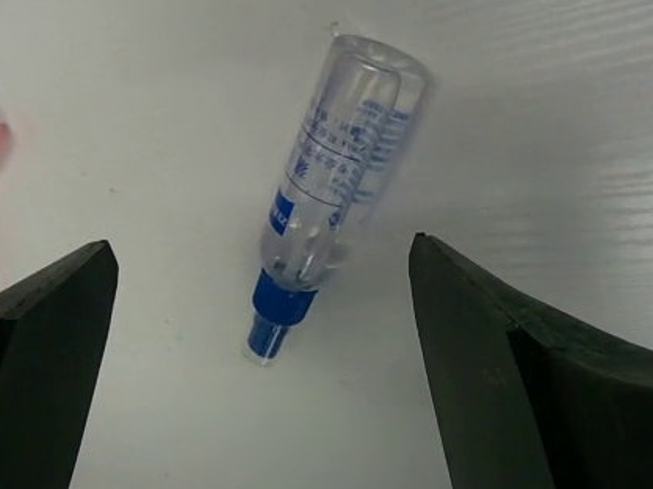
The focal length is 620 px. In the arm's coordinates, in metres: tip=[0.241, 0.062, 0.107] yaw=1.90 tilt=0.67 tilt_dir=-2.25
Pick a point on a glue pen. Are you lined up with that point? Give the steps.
Glue pen: pixel (335, 176)
Spot straight below the gripper: (334, 183)
Offset right in the image ~ 0.000 m
Offset up in the image ~ 0.003 m
Image right, in the arm's axes = (cos(yaw), sin(yaw)) = (cos(1.90), sin(1.90)) = (-0.323, 0.946)
Image up, in the arm's axes = (-sin(yaw), cos(yaw)) = (-0.946, -0.323)
Move = offset right * image right + offset up * image up = 0.000 * (-0.323, 0.946) + 0.003 * (-0.946, -0.323) = (-0.003, -0.001) m
New position = tip + move = (0.241, 0.062) + (-0.003, -0.001) = (0.238, 0.061) m
Distance to move = sqrt((-0.003)**2 + (-0.001)**2) = 0.003 m
Lined up (within 0.02 m)? 0.003 < 0.02, so yes
